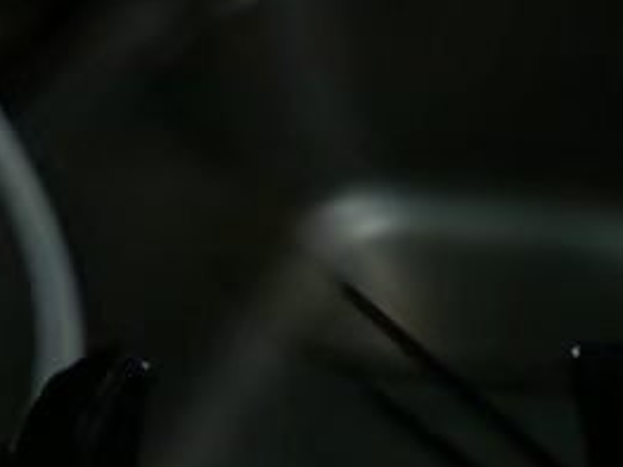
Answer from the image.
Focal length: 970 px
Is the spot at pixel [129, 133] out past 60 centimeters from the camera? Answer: no
